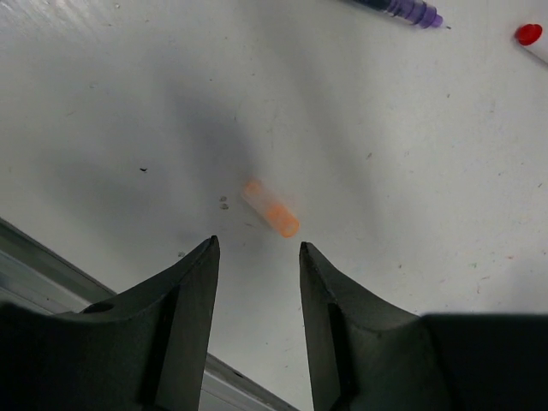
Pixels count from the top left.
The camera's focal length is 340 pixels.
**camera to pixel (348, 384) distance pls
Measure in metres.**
0.063 metres

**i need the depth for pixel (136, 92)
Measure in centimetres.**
13.6 centimetres

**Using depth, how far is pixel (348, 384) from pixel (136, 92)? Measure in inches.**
5.1 inches

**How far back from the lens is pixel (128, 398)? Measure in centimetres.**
6.4 centimetres

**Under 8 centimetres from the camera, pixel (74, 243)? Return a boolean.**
false

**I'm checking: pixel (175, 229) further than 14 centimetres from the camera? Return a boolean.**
true

